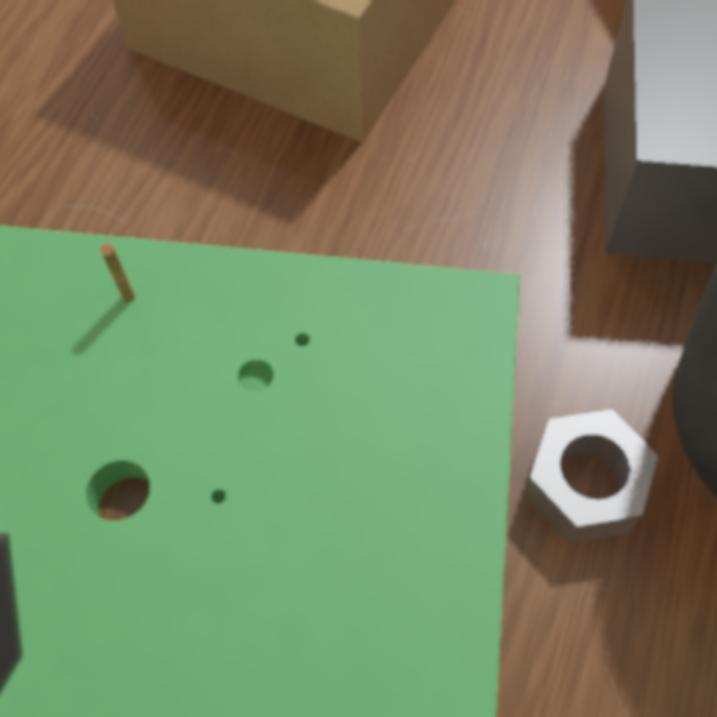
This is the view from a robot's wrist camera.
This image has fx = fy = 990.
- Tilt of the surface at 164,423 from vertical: 90 deg
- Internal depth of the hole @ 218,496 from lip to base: 5 mm
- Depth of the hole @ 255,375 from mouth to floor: 5 mm
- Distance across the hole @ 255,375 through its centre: 11 mm
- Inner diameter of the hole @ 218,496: 4 mm
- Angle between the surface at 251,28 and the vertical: 0 deg
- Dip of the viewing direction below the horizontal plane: 63 deg
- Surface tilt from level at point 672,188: 90 deg
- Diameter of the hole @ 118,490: 18 mm
